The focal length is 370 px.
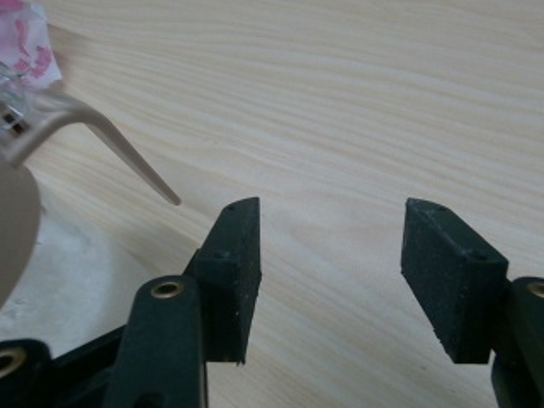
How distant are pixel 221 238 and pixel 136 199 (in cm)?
13.8

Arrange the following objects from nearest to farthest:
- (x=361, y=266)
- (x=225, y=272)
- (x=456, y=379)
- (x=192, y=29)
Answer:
(x=225, y=272)
(x=456, y=379)
(x=361, y=266)
(x=192, y=29)

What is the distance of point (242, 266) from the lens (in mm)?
77

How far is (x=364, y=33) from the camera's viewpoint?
0.804 ft

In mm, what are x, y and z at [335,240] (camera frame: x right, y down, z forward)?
(29, 17, 166)

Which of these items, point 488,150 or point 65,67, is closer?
point 488,150

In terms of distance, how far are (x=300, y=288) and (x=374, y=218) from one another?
0.154ft

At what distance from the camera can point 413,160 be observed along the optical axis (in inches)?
7.11

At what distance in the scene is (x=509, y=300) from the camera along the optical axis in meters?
0.065

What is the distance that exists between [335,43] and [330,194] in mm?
123

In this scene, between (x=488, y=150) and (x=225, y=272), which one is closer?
(x=225, y=272)

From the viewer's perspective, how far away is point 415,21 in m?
0.241

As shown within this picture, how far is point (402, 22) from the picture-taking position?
243 mm

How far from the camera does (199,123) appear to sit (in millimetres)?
227

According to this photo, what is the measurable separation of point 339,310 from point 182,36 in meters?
0.238

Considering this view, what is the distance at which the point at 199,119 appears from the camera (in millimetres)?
229

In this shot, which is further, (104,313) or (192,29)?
(192,29)

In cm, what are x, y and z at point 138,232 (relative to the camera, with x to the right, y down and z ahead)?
(-6.7, 1.4, 19.1)

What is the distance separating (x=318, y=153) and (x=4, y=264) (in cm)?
14.3

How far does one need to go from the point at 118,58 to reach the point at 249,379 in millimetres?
251

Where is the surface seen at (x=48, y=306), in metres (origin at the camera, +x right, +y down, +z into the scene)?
(-0.103, 0.048, 0.179)

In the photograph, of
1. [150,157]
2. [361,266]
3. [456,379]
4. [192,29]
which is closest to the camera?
[456,379]

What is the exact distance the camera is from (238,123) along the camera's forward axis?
0.221 metres
